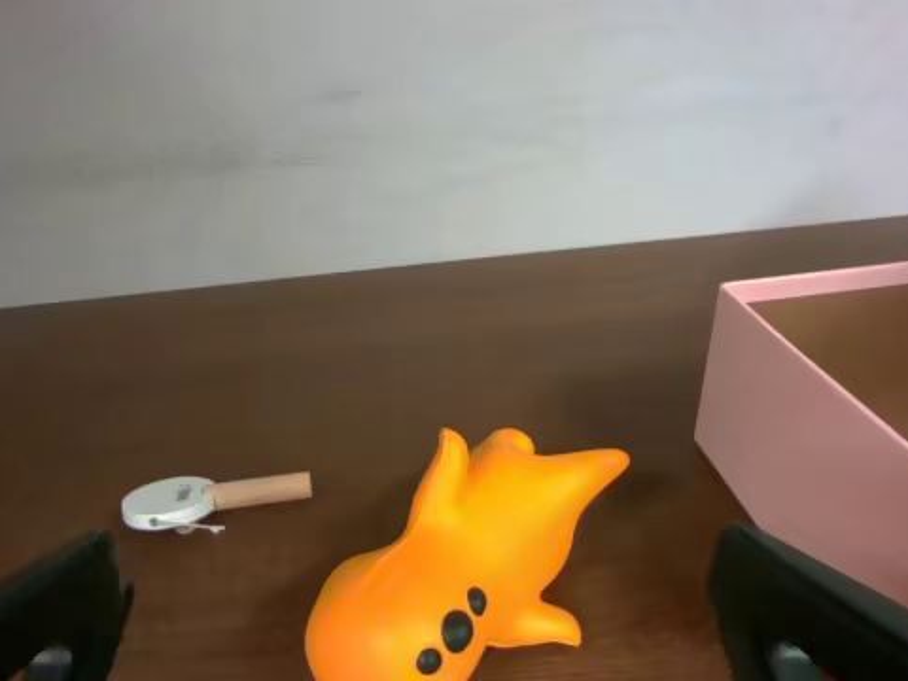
> Is the fingertip distance to the tan wooden handle shorter than 0.7 metres?
A: Yes
B: No
A
> Estimate the vertical offset, in the gripper's own frame, from the end-effector axis to the orange toy.
A: 0.102 metres down
B: 0.102 metres up
A
> What's the z-distance of the orange toy from the camera?
A: 0.104 metres
B: 0.214 metres
B
> Where is the orange toy left-right relative to the gripper fingers, and how far?
0.002 metres right
